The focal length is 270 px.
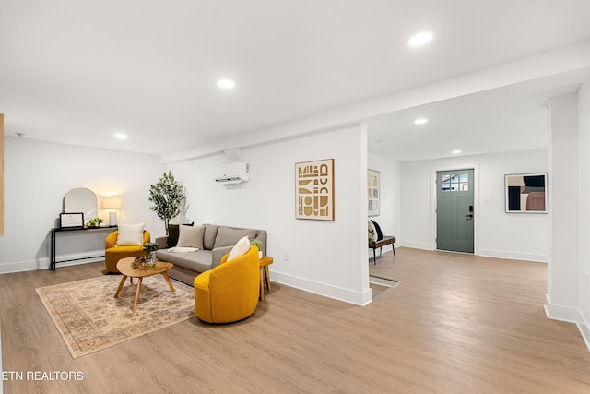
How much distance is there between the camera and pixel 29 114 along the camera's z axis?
3594mm

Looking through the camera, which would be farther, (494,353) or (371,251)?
(371,251)

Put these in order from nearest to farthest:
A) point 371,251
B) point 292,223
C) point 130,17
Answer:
1. point 130,17
2. point 292,223
3. point 371,251

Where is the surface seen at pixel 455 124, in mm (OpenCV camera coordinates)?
(2359, -1068, 3932)

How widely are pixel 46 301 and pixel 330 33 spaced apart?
445cm

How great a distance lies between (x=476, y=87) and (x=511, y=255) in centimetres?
526

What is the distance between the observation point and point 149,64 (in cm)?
228

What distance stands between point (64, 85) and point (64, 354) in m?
2.51

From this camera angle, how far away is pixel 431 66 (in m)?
2.31

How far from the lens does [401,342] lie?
2.44m

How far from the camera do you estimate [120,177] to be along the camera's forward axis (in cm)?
601

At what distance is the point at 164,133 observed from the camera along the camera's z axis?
15.0 ft

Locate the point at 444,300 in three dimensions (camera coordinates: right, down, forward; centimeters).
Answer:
(195, 134, 348)

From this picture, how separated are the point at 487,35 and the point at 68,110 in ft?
14.8

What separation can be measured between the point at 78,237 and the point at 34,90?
3.66 meters

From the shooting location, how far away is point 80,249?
5477mm

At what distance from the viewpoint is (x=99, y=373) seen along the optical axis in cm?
201

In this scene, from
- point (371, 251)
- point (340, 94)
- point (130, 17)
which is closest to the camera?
point (130, 17)

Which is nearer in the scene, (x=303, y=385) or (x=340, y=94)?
(x=303, y=385)

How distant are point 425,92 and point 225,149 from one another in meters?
3.40

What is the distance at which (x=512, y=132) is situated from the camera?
170 inches

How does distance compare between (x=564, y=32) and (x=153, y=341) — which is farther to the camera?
(x=153, y=341)

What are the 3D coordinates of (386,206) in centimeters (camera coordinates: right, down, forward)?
(236, 24, 689)
